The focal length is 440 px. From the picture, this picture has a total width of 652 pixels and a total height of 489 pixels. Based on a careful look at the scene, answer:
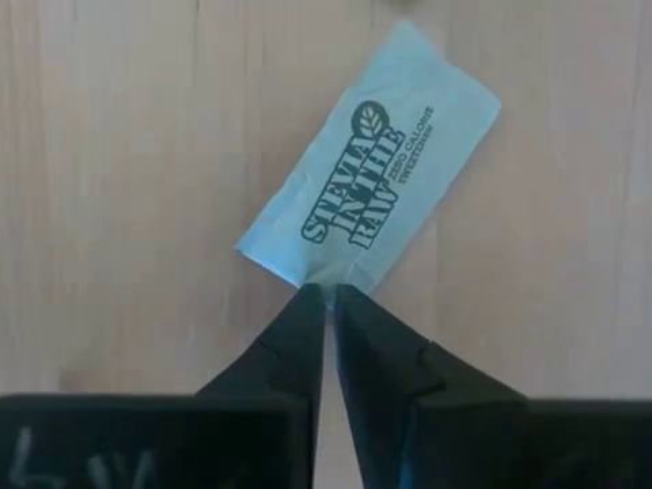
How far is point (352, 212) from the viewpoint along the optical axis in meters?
0.098

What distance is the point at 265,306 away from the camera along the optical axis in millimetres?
98

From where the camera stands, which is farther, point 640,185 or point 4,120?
point 640,185

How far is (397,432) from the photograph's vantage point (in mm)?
67

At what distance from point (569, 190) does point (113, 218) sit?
0.344ft

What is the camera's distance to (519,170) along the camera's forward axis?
0.337ft

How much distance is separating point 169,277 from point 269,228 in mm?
26

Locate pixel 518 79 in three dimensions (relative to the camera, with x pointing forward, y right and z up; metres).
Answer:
(0.104, 0.043, 0.037)

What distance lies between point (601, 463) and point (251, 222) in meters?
0.073

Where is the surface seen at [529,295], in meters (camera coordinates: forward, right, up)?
(0.107, 0.047, -0.012)

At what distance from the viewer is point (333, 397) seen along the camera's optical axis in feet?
0.336

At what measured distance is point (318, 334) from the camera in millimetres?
80

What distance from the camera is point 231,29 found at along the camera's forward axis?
9.4 centimetres

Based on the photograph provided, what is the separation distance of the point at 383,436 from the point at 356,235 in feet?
0.138

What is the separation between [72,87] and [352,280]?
7.5cm

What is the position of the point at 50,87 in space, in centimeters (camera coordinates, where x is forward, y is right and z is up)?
(8.9, -6.0, 3.4)

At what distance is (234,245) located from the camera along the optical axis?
0.314ft

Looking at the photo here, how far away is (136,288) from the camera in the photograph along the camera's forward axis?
3.81 inches

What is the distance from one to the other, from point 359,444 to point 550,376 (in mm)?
54
